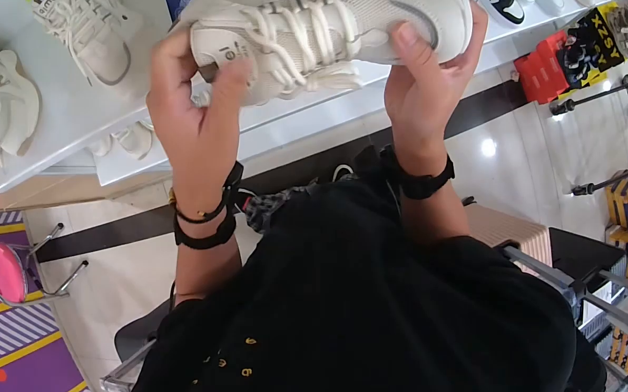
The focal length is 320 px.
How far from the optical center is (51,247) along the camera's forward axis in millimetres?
1488

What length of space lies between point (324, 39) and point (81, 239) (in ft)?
6.246

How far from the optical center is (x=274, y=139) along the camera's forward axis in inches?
52.79

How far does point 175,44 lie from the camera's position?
0.586ft

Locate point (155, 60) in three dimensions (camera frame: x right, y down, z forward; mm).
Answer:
(-102, -87, 179)

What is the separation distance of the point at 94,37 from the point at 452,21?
36.6cm

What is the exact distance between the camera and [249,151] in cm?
135.6

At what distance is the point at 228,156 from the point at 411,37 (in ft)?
0.533

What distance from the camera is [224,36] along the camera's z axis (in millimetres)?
181

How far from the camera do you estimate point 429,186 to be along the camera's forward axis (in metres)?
0.332

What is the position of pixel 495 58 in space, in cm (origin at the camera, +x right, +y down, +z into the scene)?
(87.6, -57.9, 123.8)

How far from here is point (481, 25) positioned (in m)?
0.207

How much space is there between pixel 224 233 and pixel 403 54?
24.6 centimetres

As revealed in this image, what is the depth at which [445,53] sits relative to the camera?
201 mm

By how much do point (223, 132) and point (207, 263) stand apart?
0.192 m

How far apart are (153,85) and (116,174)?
2.439 ft

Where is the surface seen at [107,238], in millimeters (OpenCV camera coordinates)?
(-1169, 290, 1593)

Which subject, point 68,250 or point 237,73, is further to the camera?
point 68,250

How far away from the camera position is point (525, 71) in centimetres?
118.7
